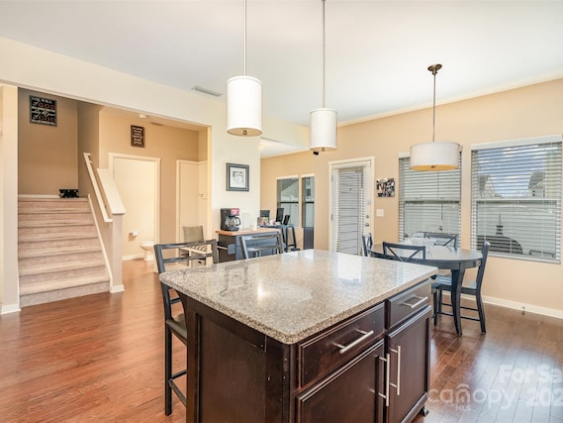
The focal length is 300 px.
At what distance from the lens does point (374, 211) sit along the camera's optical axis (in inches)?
194

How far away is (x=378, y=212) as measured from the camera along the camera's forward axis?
16.0 feet

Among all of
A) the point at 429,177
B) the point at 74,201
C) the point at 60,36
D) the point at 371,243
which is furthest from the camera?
the point at 74,201

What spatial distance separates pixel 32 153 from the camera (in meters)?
5.40

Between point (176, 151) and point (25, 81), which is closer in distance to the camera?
point (25, 81)

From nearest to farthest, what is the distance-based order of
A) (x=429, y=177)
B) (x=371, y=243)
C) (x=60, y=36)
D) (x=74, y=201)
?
(x=60, y=36)
(x=371, y=243)
(x=429, y=177)
(x=74, y=201)

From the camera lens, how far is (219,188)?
4.45 metres

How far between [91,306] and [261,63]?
3448 mm

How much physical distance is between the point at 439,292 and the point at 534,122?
2335 millimetres

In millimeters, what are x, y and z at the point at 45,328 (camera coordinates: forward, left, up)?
(2990, 2342, -1158)

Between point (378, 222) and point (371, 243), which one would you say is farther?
point (378, 222)

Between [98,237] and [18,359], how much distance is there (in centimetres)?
260

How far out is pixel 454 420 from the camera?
178 cm

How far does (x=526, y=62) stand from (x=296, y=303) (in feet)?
11.9

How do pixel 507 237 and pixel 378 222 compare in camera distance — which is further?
pixel 378 222

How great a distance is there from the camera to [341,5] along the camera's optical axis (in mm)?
2237

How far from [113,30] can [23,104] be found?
4084mm

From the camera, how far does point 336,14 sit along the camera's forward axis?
2.34 m

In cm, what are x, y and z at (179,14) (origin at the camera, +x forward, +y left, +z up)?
(241, 82, 158)

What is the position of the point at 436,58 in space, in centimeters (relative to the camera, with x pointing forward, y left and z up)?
(300, -158, 154)

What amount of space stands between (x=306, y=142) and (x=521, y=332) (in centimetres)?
427

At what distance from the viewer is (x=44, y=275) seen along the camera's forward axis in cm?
396

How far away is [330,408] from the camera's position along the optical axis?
109 cm
